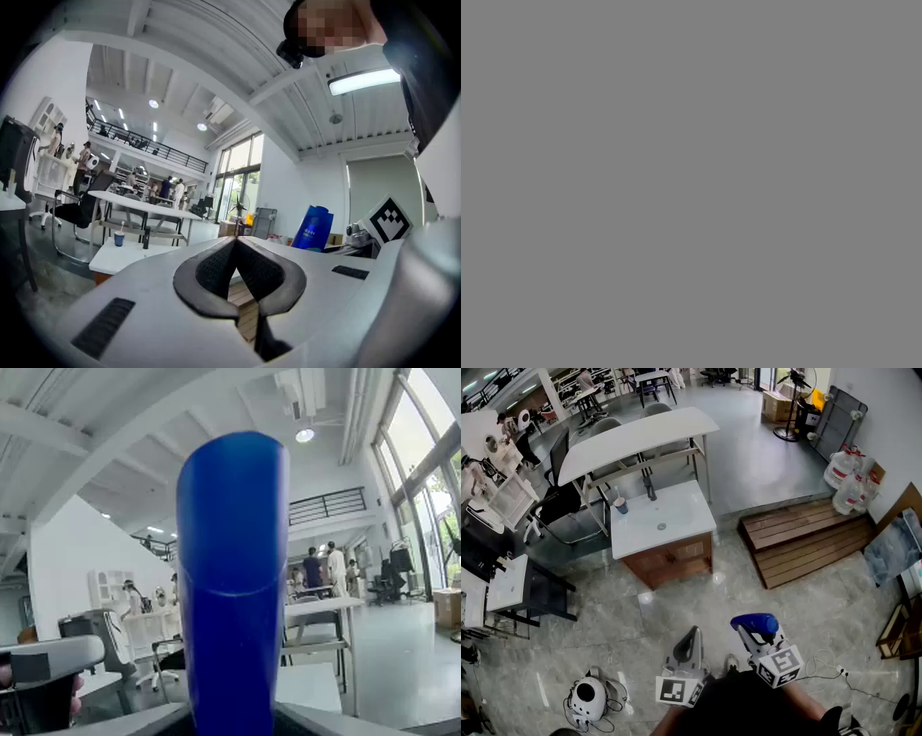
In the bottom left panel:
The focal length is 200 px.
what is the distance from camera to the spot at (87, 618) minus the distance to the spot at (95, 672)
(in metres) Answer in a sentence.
From the camera, the spot at (87, 618) is more distant than the spot at (95, 672) by 0.78m.
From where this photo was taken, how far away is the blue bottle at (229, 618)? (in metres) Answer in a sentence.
Measured from the camera, the blue bottle at (229, 618) is 0.05m away.
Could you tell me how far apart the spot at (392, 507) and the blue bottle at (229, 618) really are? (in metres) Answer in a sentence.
The 3D distance between the spot at (392, 507) and the blue bottle at (229, 618) comes to 6.06m.
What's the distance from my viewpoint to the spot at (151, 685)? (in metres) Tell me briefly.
The spot at (151, 685) is at a depth of 1.95m.
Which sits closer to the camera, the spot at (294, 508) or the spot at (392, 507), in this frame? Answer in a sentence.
Between the spot at (392, 507) and the spot at (294, 508), the nearer to the camera turns out to be the spot at (392, 507).
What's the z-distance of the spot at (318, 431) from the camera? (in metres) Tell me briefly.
The scene depth at the spot at (318, 431) is 5.38m.
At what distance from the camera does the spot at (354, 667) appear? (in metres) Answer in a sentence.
The range from the camera to the spot at (354, 667) is 0.95m.
